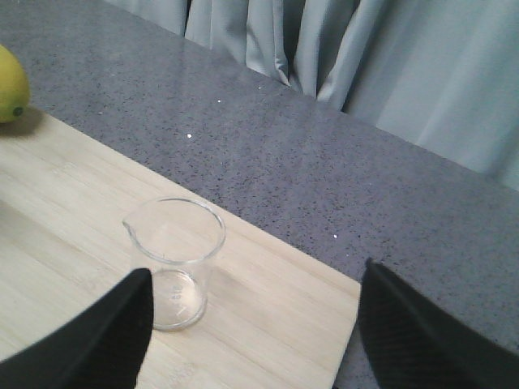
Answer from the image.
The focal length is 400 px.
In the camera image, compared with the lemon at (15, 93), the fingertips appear lower.
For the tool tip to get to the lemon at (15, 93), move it 7 inches to the left, 1 inch up and 9 inches forward.
